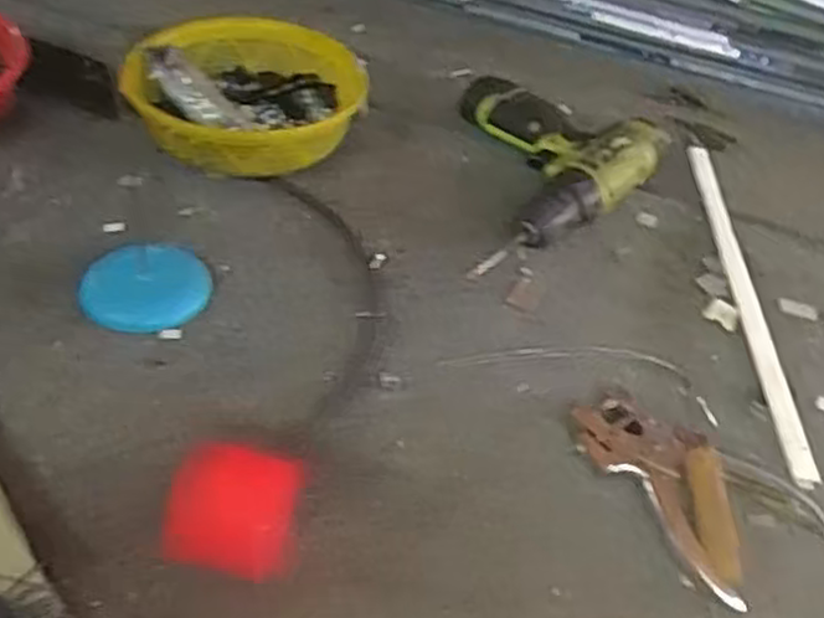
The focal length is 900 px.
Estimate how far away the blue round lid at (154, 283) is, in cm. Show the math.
Edge pixels: (77, 289), (214, 289)
True size: about 9.3 cm
Size in pixels = 214 - 77 = 137 px
Distance from the camera = focal length * true size / size in pixels = 900 * 9.3 / 137 = 61.1 cm
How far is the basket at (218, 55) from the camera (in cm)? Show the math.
Edge pixels: (118, 90), (369, 90)
True size: about 20.4 cm
Size in pixels = 369 - 118 = 251 px
Distance from the camera = focal length * true size / size in pixels = 900 * 20.4 / 251 = 73.1 cm
